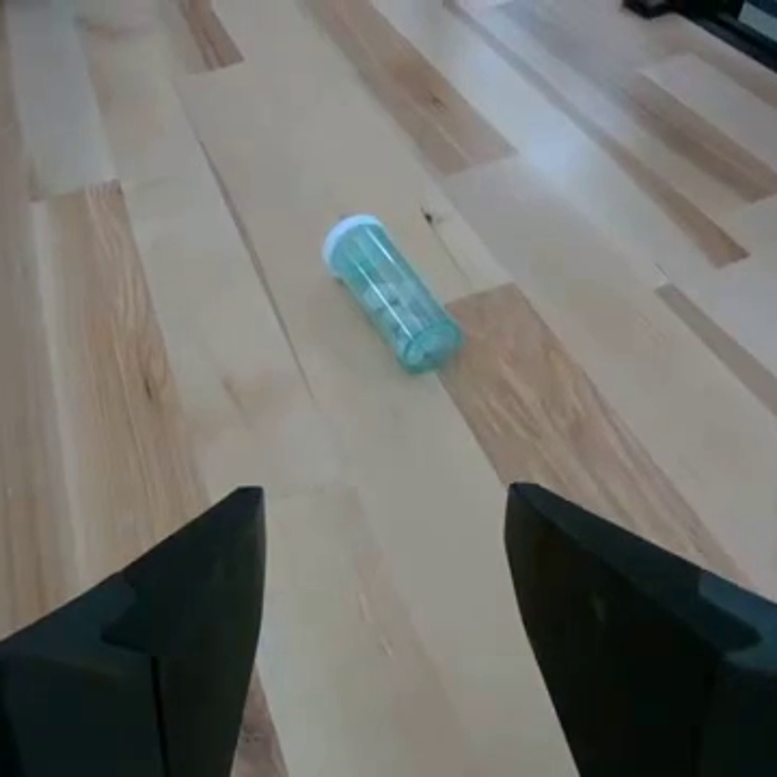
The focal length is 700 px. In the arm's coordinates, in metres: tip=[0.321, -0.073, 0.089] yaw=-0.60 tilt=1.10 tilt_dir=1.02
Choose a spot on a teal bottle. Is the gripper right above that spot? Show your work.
Teal bottle: at (363, 260)
Going straight down, the gripper lands at: (408, 716)
Gap right in the image ≈ -0.004 m
Gap up in the image ≈ 0.150 m
Image right, in the arm's axes = (cos(yaw), sin(yaw)) = (cos(-0.60), sin(-0.60)) = (0.825, -0.565)
Image up, in the arm's axes = (-sin(yaw), cos(yaw)) = (0.565, 0.825)
Move = gap right * image right + gap up * image up = -0.004 * (0.825, -0.565) + 0.150 * (0.565, 0.825) = (0.081, 0.126) m
Target = tip + move = (0.321, -0.073) + (0.081, 0.126) = (0.402, 0.053) m
Distance to move = sqrt(0.081^2 + 0.126^2) = 0.150 m
Lined up (within 0.02 m)? 0.150 >= 0.02, so no
